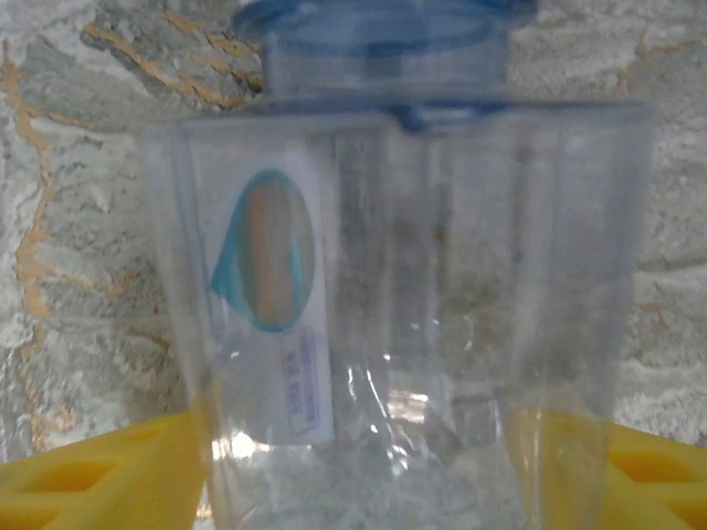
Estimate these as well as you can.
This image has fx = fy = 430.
the surface at [376, 128] distance to camera = 78 millimetres
the surface at [544, 308] distance from the surface at [447, 177] = 37 millimetres
the surface at [208, 490] range from camera = 101 millimetres
distance from camera to the surface at [644, 403] = 107 millimetres
the surface at [376, 128] to the surface at [644, 403] straight line = 95 millimetres
